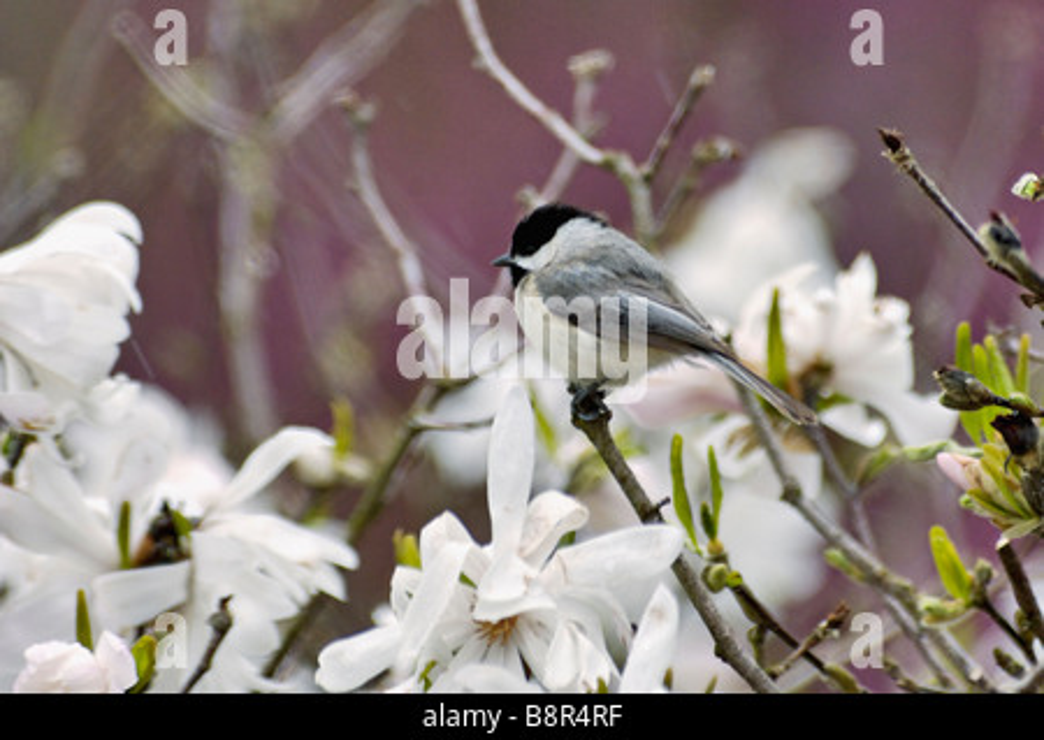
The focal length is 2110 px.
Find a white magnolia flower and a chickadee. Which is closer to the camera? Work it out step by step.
White magnolia flower: pixel (511, 588), depth ≈ 54.0 cm
Chickadee: pixel (611, 309), depth ≈ 69.4 cm
Comparison: 54.0 < 69.4
Closer to the camera: white magnolia flower
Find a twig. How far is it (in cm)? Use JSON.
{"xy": [859, 555], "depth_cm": 59.5}
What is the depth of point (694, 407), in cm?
68.8
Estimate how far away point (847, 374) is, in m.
0.680
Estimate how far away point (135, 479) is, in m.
0.639
